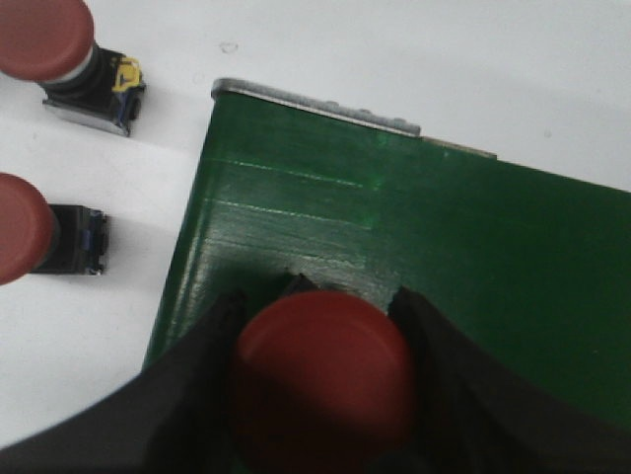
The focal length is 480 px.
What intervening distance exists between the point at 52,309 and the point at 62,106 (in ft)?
0.304

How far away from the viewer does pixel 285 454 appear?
0.093m

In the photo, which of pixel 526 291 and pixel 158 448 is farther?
pixel 526 291

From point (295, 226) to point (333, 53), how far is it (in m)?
0.128

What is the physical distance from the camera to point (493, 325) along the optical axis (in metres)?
0.180

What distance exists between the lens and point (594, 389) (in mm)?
182

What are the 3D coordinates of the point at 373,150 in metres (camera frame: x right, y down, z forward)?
(0.022, -0.025, 0.184)

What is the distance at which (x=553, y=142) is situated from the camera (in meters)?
0.272

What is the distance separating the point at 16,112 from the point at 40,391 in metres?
0.132

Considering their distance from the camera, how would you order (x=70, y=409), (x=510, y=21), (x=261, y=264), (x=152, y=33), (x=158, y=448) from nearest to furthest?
(x=158, y=448) → (x=261, y=264) → (x=70, y=409) → (x=152, y=33) → (x=510, y=21)

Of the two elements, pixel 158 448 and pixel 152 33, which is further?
pixel 152 33

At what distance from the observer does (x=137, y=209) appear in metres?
0.237

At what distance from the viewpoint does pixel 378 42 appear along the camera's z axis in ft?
0.879

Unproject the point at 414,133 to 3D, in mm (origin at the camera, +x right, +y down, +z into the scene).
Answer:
(38, -31, 186)

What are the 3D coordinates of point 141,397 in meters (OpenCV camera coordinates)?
(-0.027, 0.028, 0.075)

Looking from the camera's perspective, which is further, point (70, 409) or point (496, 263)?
point (70, 409)

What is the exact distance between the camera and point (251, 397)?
3.78 inches

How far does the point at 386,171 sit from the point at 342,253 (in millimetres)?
36

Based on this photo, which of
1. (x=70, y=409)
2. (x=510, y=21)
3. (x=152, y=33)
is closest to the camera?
(x=70, y=409)

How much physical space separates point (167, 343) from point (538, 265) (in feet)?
0.458

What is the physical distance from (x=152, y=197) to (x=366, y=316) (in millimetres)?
168

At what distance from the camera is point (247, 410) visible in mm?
96

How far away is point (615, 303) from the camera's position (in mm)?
188
